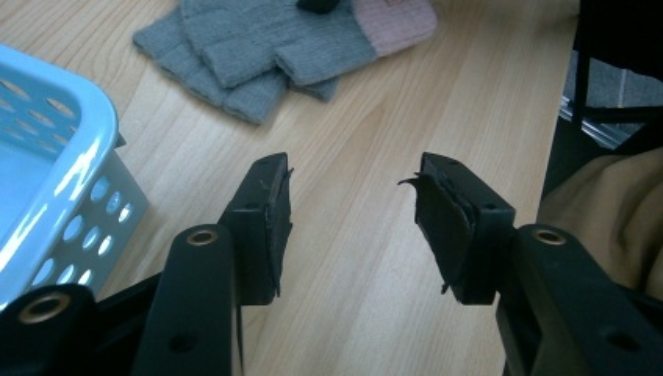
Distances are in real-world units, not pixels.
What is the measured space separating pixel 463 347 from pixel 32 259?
18.4 cm

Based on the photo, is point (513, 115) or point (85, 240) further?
point (513, 115)

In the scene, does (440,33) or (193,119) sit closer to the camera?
(193,119)

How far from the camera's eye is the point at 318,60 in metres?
0.202

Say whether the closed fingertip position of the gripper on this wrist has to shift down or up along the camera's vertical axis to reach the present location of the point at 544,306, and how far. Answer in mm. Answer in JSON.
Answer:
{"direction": "down", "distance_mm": 25}

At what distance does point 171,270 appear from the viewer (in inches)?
2.39

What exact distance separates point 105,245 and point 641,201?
1.088ft

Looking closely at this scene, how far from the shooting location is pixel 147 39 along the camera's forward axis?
0.198 m

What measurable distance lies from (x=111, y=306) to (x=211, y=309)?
0.074 feet

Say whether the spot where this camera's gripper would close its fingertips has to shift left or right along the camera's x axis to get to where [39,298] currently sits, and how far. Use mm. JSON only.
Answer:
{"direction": "left", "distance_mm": 53}

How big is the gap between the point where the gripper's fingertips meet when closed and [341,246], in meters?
0.084

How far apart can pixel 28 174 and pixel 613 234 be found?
359mm

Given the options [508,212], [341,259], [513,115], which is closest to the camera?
[508,212]

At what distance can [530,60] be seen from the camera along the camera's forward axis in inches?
10.54

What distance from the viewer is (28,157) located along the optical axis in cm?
16.3

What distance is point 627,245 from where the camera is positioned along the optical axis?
0.235 metres

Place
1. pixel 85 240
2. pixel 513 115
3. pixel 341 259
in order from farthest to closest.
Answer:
1. pixel 513 115
2. pixel 341 259
3. pixel 85 240

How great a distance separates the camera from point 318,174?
19.5 centimetres

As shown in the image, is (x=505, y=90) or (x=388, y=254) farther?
(x=505, y=90)

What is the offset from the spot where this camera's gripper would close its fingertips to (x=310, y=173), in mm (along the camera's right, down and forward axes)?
(-17, -4, 87)

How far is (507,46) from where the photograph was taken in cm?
26.8

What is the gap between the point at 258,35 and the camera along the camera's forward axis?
20.8cm

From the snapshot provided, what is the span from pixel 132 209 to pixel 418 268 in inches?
5.77

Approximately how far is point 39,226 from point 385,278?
0.147 meters

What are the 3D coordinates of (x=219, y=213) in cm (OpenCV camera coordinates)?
(-5.8, 1.3, 17.5)

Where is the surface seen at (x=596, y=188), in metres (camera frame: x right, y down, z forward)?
(0.202, 0.000, 0.256)

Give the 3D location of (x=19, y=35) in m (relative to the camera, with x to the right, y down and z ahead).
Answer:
(-0.174, -0.085, 0.188)
